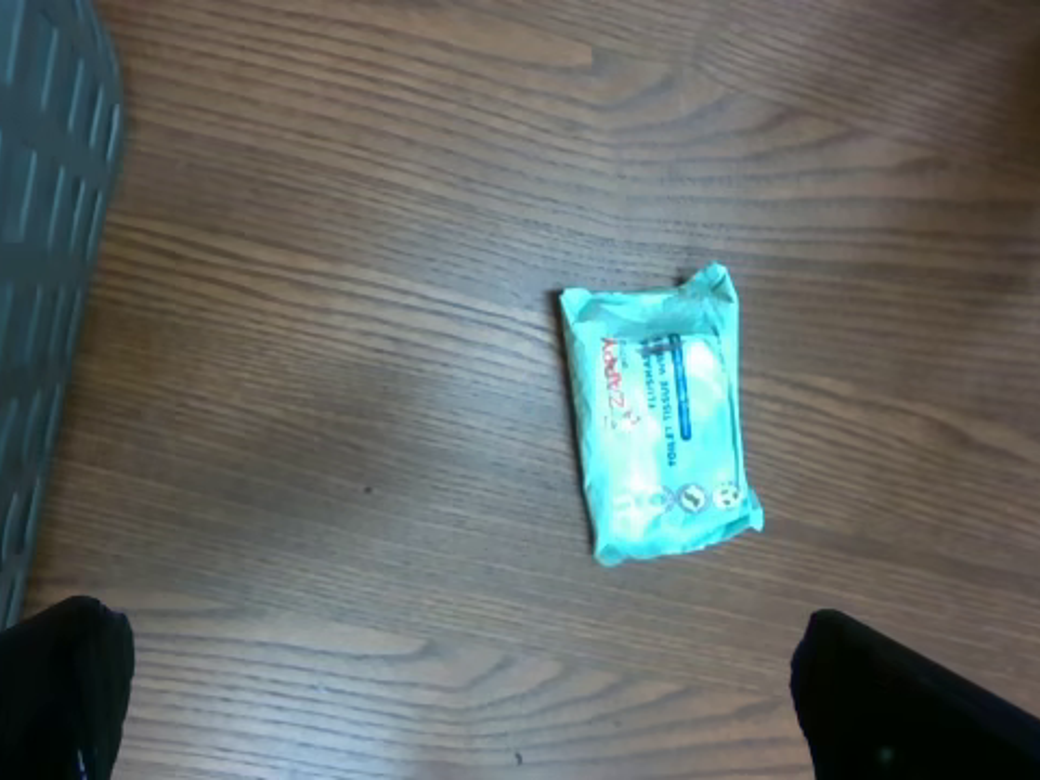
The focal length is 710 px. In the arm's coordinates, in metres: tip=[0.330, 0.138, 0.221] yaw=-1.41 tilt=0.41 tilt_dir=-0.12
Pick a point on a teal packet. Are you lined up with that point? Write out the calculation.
Teal packet: pixel (653, 339)
Going straight down, the gripper lands at: (394, 432)
Offset right in the picture ≈ 0.113 m
Offset up in the picture ≈ 0.045 m
Picture right, in the arm's axes = (cos(yaw), sin(yaw)) = (cos(-1.41), sin(-1.41)) = (0.160, -0.987)
Picture up, in the arm's axes = (-sin(yaw), cos(yaw)) = (0.987, 0.160)
Move = offset right * picture right + offset up * picture up = 0.113 * (0.160, -0.987) + 0.045 * (0.987, 0.160) = (0.062, -0.104) m
New position = tip + move = (0.330, 0.138) + (0.062, -0.104) = (0.392, 0.034) m
Distance to move = sqrt(0.062^2 + (-0.104)^2) = 0.121 m
Lined up (within 0.02 m)? 0.121 >= 0.02, so no
